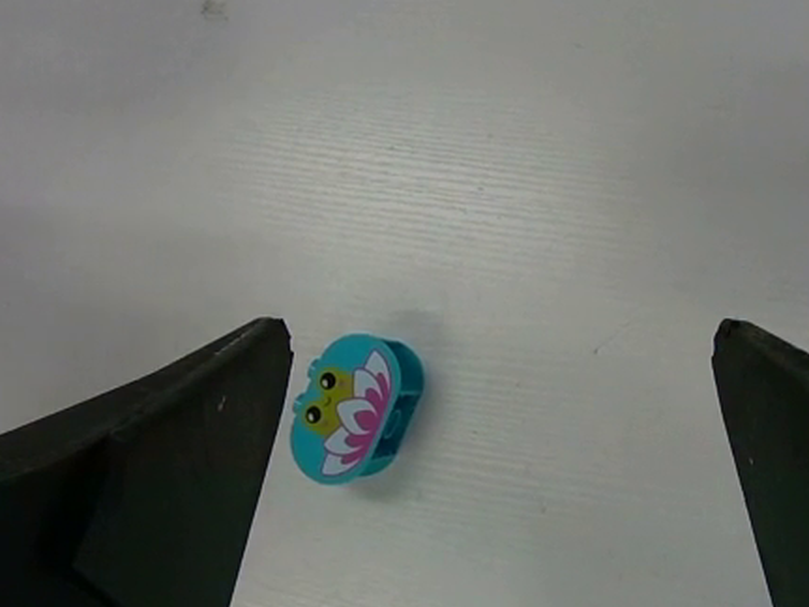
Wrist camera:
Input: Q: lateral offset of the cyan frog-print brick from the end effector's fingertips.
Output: Roughly 5.8 cm to the left.
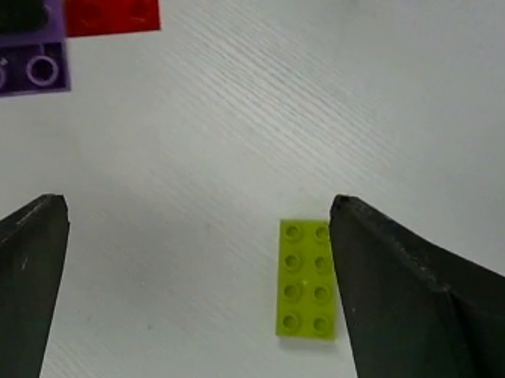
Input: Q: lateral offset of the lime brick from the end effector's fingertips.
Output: Roughly 6.1 cm to the right.
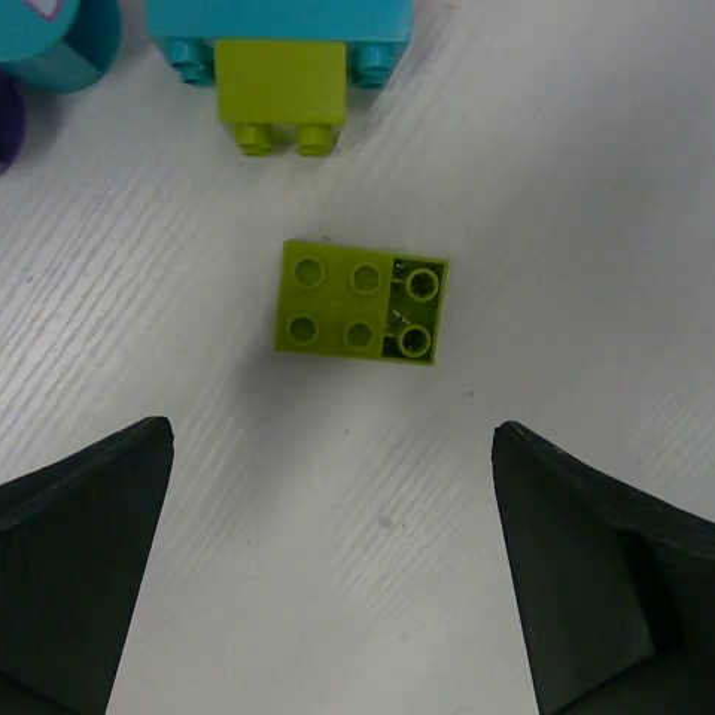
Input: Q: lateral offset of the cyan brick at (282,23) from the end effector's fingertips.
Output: Roughly 1.0 cm to the left.
